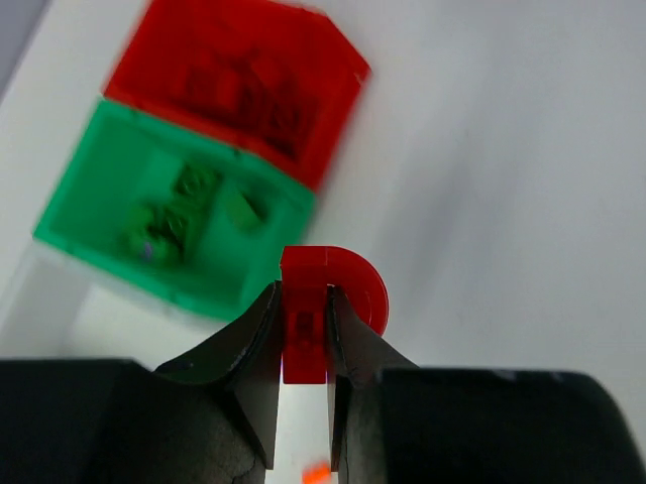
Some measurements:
(1) Depth estimate for the point at (285, 184), please.
Solution: About 31.6 centimeters.
(2) Would you say the point at (235, 458) or the point at (431, 263) is farther from the camera?
Solution: The point at (431, 263).
(3) Q: distance between the point at (444, 120) and the point at (431, 263)?
Solution: About 12.8 centimeters.
(4) Is distance camera to the point at (564, 176) smaller than 70 centimeters?
Solution: Yes.
(5) Looking at this photo, what's the depth of the point at (130, 163)?
Solution: About 37.1 centimeters.
(6) What is the distance between the camera and the point at (444, 120)?
Solution: About 35.1 centimeters.
